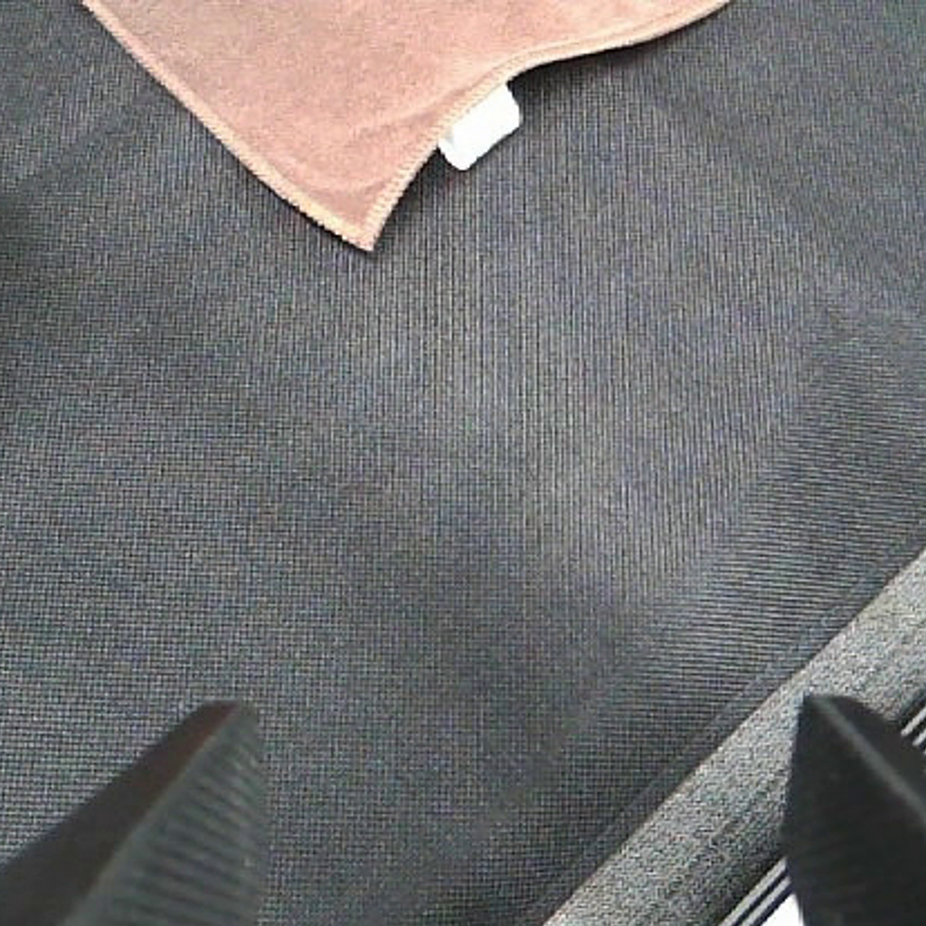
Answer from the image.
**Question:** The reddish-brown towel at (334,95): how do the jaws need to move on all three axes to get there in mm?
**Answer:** left: 61 millimetres / up: 63 millimetres / forward: 310 millimetres

